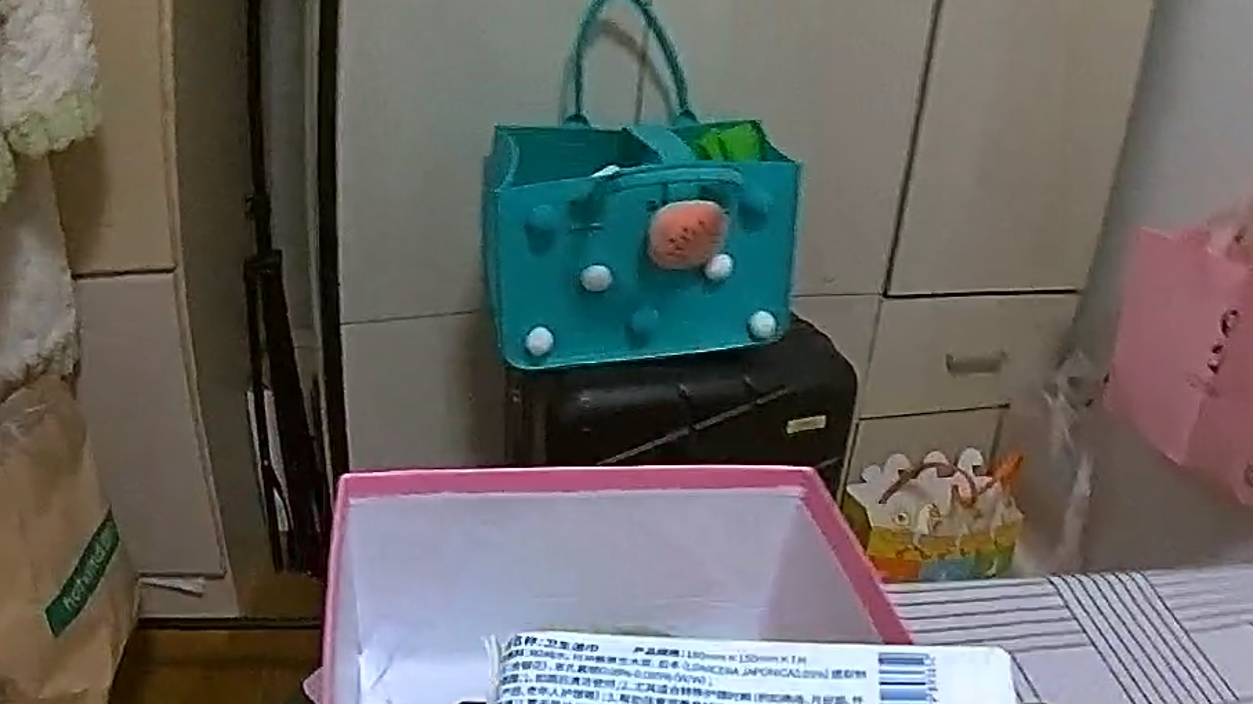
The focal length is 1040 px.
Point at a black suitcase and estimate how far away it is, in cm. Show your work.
Position in the image: (774, 403)
Opposite edges: (508, 379), (854, 409)
Apparent span = √((854 - 508)² + (409 - 379)²) = 347 px
Actual span ≈ 35.8 cm
Distance from the camera = focal length · actual span / apparent span = 1040 · 35.8 / 347 = 107.3 cm
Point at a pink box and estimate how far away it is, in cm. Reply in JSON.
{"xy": [444, 559], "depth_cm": 41.6}
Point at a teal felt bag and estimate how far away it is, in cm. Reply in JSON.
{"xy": [620, 242], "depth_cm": 90.7}
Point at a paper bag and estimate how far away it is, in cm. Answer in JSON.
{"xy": [7, 609], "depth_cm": 80.1}
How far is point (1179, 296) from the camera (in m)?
1.13
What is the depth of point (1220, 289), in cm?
107.5
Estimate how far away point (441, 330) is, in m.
1.08
